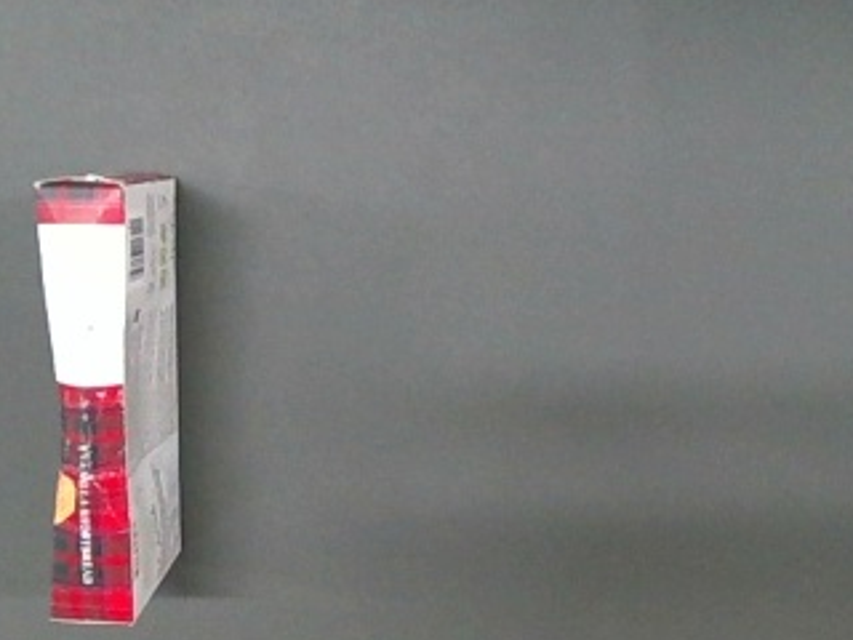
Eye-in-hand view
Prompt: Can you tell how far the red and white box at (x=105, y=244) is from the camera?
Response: 43.2 cm

